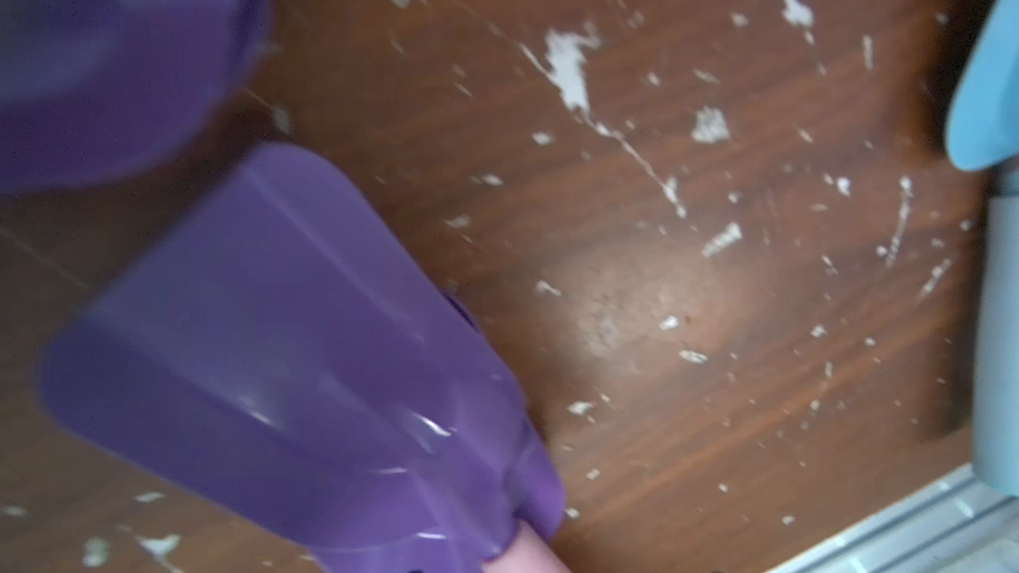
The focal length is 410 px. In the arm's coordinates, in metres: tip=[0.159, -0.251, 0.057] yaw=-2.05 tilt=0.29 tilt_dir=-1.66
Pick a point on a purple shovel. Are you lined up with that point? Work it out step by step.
Purple shovel: at (272, 365)
Spot straight below the gripper: (529, 461)
Offset right in the image: about -0.062 m
Offset up in the image: about 0.037 m
Image right, in the arm's axes = (cos(yaw), sin(yaw)) = (cos(-2.05), sin(-2.05)) = (-0.461, -0.887)
Image up, in the arm's axes = (-sin(yaw), cos(yaw)) = (0.887, -0.461)
Move = offset right * image right + offset up * image up = -0.062 * (-0.461, -0.887) + 0.037 * (0.887, -0.461) = (0.061, 0.038) m
Target = tip + move = (0.159, -0.251) + (0.061, 0.038) = (0.220, -0.213) m
Distance to move = sqrt(0.061^2 + 0.038^2) = 0.072 m
Lined up (within 0.02 m)? 0.072 >= 0.02, so no
